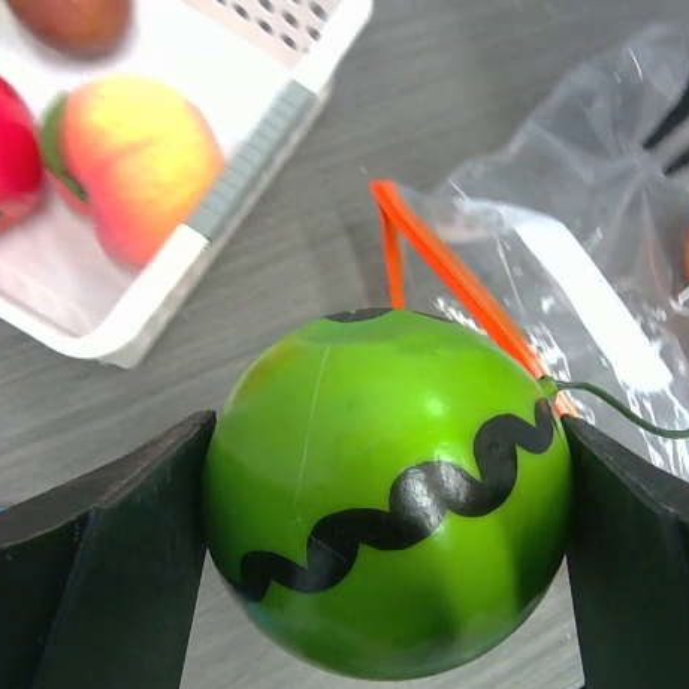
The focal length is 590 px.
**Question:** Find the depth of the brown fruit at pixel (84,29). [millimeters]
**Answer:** around 280 millimeters

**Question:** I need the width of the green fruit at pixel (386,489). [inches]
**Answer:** around 2.8 inches

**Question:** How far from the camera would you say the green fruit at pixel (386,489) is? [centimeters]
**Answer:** around 9.8 centimeters

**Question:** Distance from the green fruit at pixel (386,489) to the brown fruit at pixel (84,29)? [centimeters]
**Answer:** around 29.7 centimeters

